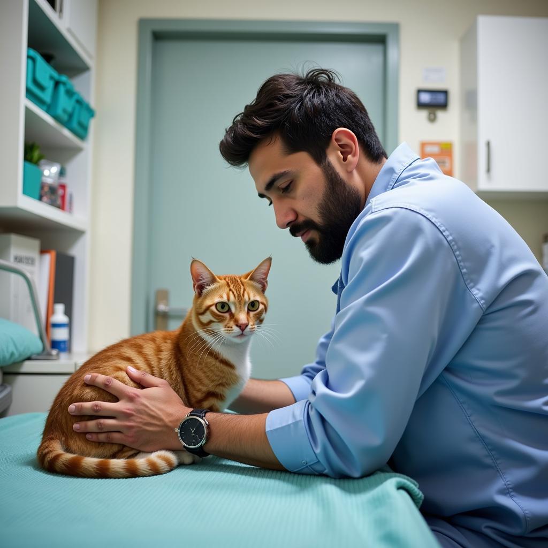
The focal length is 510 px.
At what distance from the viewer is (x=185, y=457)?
101 centimetres

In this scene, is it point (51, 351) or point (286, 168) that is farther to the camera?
point (51, 351)

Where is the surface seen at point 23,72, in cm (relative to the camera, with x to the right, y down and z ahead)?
(-94, -75, 191)

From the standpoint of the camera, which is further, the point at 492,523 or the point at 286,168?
the point at 286,168

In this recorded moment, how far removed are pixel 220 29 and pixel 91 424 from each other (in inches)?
93.4

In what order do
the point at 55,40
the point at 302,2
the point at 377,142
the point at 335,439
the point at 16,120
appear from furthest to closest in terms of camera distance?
1. the point at 302,2
2. the point at 55,40
3. the point at 16,120
4. the point at 377,142
5. the point at 335,439

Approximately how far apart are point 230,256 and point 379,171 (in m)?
1.60

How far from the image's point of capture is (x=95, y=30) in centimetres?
266

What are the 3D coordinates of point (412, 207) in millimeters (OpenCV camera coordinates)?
(228, -110, 840)

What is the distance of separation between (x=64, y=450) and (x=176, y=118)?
7.14 ft

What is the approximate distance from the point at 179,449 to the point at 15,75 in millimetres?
1610

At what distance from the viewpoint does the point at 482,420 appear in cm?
84

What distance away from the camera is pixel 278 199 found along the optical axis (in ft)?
4.10

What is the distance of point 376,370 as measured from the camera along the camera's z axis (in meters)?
0.77

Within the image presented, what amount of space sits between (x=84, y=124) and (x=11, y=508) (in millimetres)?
2173

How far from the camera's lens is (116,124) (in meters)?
2.73

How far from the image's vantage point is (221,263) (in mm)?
2777

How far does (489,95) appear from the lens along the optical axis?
2.52 m

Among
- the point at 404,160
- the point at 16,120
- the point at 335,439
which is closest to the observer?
the point at 335,439

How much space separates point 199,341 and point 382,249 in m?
0.60

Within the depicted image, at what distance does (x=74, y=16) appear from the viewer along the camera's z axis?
7.71 ft

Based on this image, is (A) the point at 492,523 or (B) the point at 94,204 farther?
(B) the point at 94,204

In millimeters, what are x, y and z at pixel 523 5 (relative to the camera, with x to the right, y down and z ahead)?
(1363, -1468, 2789)
